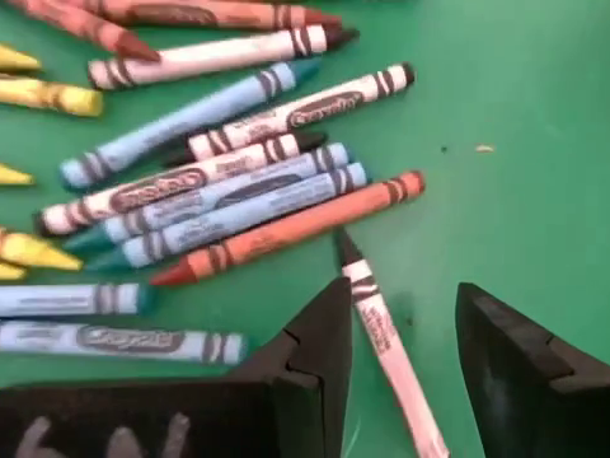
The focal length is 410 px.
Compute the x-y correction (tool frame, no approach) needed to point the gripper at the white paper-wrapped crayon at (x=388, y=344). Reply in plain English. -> 0.3cm to the left and 2.3cm down in the end effector's frame.
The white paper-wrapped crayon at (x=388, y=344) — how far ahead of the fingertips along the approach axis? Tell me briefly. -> Around 1.4cm forward.
